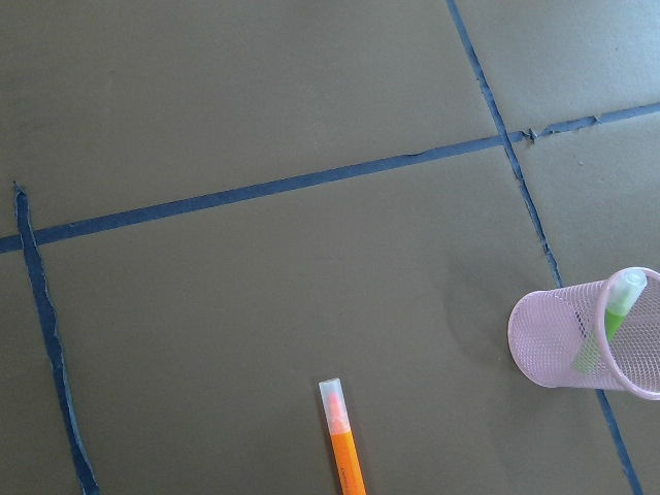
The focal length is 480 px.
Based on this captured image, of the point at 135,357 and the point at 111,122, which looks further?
the point at 111,122

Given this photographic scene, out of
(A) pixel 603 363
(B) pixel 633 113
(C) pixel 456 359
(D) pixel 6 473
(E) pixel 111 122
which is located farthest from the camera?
(B) pixel 633 113

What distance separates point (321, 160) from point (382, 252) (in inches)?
3.54

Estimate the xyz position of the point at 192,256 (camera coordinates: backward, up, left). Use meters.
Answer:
(-0.343, -0.004, 0.099)

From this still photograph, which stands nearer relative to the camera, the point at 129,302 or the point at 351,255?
the point at 129,302

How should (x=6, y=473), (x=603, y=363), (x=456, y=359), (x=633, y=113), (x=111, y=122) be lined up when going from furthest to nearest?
(x=633, y=113) → (x=456, y=359) → (x=111, y=122) → (x=603, y=363) → (x=6, y=473)

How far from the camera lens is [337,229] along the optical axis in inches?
15.07

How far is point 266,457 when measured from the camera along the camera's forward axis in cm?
32.8

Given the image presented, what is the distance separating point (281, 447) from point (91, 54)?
0.315 metres

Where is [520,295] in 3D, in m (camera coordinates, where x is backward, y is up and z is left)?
(-0.423, -0.040, -0.167)

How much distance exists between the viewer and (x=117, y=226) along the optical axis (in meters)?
0.331

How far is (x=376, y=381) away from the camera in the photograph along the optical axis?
36.5 centimetres

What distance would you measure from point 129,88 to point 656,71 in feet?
1.870

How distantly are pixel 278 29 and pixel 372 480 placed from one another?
1.201 feet

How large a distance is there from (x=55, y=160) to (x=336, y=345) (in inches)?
9.35

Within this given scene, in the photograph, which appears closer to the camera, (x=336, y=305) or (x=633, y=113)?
(x=336, y=305)

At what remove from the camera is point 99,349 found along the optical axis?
0.311m

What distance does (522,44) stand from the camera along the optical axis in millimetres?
493

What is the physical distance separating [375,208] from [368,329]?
10.0 centimetres

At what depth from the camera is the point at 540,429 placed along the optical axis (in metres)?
0.400

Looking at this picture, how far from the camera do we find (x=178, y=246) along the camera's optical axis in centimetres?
34.1

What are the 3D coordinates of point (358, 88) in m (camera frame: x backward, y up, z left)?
(-0.419, 0.141, -0.024)

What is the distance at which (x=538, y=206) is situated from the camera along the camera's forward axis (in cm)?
45.1
